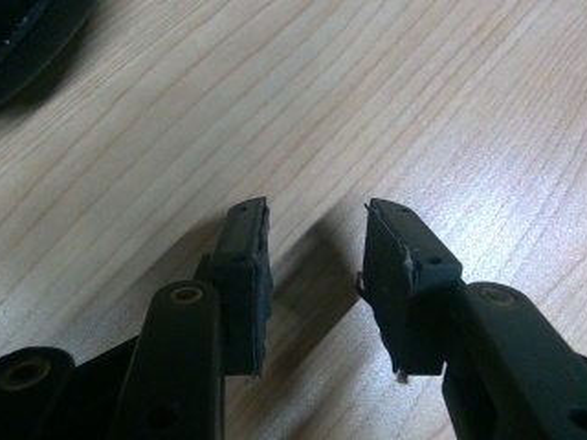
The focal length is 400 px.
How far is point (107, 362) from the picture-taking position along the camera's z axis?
0.208 feet

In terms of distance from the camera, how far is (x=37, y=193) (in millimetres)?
109

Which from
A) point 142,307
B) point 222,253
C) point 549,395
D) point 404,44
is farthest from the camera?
point 404,44

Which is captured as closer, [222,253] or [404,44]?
[222,253]

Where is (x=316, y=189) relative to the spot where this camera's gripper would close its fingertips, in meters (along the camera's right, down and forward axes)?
(0.001, -0.017, 0.004)

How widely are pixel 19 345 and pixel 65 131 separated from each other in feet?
0.20

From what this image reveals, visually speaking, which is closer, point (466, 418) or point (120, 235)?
point (466, 418)

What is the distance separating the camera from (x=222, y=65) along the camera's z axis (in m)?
0.12

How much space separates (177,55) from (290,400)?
10.6 centimetres

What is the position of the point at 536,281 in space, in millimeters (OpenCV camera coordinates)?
(72, 18, 120)

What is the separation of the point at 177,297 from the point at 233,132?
64 mm

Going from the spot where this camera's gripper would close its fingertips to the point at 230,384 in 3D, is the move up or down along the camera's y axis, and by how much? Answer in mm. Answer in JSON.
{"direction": "down", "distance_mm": 36}

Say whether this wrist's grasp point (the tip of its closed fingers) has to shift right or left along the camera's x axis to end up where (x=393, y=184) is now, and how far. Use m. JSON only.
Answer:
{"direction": "right", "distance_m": 0.024}

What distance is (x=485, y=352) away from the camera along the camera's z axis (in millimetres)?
60

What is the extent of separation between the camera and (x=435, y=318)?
0.07 m

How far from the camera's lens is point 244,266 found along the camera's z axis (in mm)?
70

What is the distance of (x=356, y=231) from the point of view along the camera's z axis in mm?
117

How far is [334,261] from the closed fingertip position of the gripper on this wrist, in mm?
7

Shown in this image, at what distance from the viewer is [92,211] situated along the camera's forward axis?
4.33 inches

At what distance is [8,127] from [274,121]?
0.08 m

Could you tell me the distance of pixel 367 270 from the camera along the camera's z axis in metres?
0.10

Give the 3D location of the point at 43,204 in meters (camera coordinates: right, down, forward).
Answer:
(-0.070, -0.004, 0.109)

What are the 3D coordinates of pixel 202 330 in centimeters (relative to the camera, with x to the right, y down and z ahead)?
(-1.4, 1.7, 6.0)

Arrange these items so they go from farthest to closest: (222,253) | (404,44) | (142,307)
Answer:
1. (404,44)
2. (142,307)
3. (222,253)

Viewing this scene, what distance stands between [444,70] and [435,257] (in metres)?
0.08
